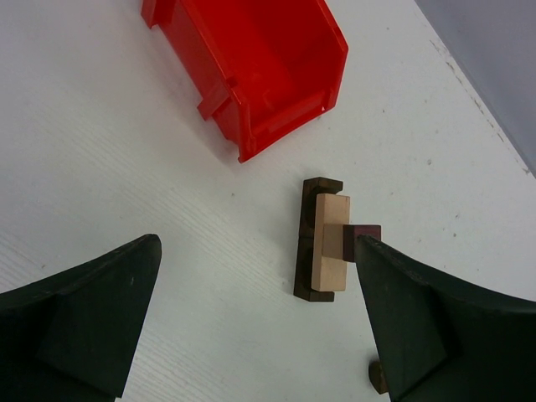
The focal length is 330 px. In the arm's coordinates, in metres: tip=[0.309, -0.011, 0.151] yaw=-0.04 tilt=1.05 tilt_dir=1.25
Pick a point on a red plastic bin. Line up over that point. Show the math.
Red plastic bin: at (263, 60)
Where the gripper would land: (184, 253)
Error right in the picture: about 0.068 m
Error up in the picture: about 0.195 m
Picture right, in the arm's axes = (cos(yaw), sin(yaw)) = (cos(-0.04), sin(-0.04)) = (0.999, -0.040)
Picture up, in the arm's axes = (-sin(yaw), cos(yaw)) = (0.040, 0.999)
Move = error right * picture right + error up * picture up = 0.068 * (0.999, -0.040) + 0.195 * (0.040, 0.999) = (0.076, 0.192) m
Target = tip + move = (0.309, -0.011) + (0.076, 0.192) = (0.385, 0.181) m
Length of the move = sqrt(0.076^2 + 0.192^2) = 0.206 m
Lined up before the move (within 0.02 m)? 0.206 >= 0.02, so no
